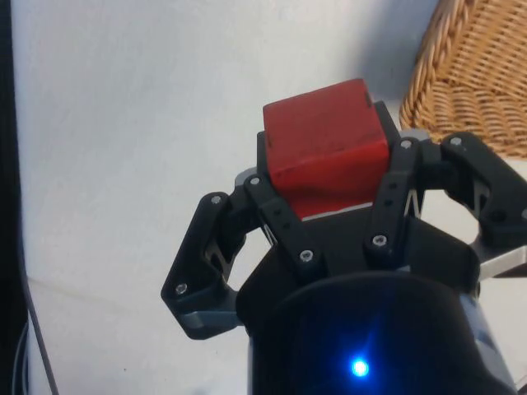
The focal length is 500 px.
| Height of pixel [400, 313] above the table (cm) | 30.6 |
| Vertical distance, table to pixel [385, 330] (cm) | 30.9 |
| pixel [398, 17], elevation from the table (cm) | 0.0 |
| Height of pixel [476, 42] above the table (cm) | 1.5 |
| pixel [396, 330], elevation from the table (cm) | 31.0 |
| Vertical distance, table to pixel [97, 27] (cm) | 0.0 |
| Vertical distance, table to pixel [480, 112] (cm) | 3.4 |
